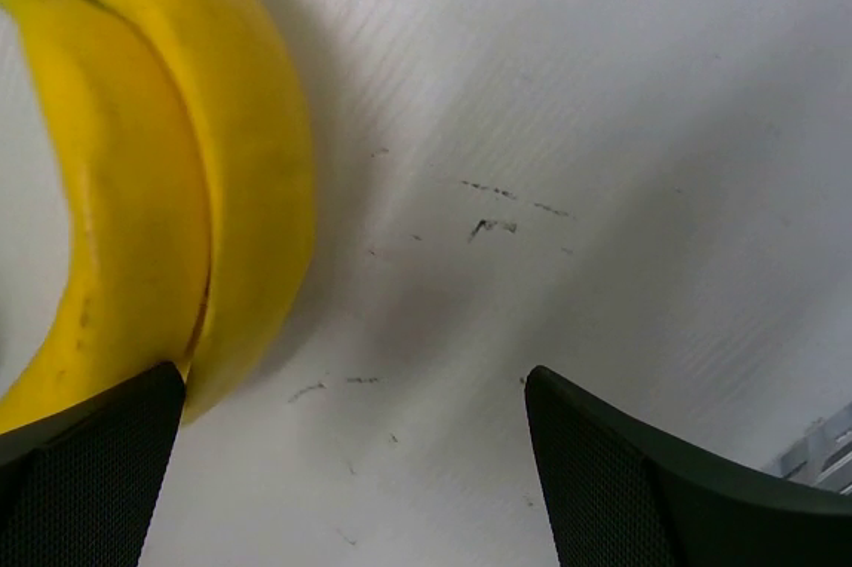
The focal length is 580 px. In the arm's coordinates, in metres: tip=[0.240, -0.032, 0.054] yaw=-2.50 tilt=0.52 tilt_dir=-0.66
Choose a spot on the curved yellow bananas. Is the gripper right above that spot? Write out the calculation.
Curved yellow bananas: pixel (184, 172)
Where the gripper would land: (379, 315)
Gap right in the image ≈ -0.035 m
Gap up in the image ≈ 0.052 m
Image right, in the arm's axes = (cos(yaw), sin(yaw)) = (cos(-2.50), sin(-2.50)) = (-0.801, -0.598)
Image up, in the arm's axes = (-sin(yaw), cos(yaw)) = (0.598, -0.801)
Move = gap right * image right + gap up * image up = -0.035 * (-0.801, -0.598) + 0.052 * (0.598, -0.801) = (0.059, -0.021) m
Goal = tip + move = (0.240, -0.032) + (0.059, -0.021) = (0.299, -0.053) m
Distance to move = sqrt(0.059^2 + (-0.021)^2) = 0.063 m
Lined up (within 0.02 m)? 0.063 >= 0.02, so no
